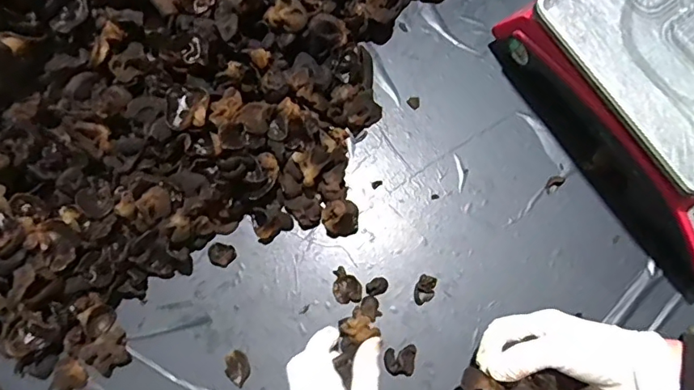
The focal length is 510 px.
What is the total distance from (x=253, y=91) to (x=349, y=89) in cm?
9.9

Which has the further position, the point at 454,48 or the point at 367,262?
the point at 454,48

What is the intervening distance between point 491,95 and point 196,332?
0.391 meters

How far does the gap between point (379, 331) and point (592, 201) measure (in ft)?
0.847

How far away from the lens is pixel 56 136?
48.2 centimetres

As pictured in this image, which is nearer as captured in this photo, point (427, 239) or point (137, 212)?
point (137, 212)

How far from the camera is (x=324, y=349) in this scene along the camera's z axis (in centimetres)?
43.2

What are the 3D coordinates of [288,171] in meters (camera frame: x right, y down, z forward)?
(-0.058, -0.024, 0.507)

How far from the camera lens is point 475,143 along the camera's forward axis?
54.7cm

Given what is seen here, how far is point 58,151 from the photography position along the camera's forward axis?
0.484 m

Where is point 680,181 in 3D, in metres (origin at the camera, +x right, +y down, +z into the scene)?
(0.280, -0.011, 0.433)

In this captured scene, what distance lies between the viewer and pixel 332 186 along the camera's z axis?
0.510 metres

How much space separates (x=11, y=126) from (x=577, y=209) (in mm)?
545

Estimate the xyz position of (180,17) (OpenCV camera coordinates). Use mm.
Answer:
(-161, -172, 498)

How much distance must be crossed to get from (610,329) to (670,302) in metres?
0.148

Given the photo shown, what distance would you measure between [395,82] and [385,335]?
0.267 metres

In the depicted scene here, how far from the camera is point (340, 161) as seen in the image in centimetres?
52.4

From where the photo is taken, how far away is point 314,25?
0.513 m

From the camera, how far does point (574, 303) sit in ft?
1.639

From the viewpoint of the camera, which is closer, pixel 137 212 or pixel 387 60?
pixel 137 212

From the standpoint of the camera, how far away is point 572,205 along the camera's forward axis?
1.742ft
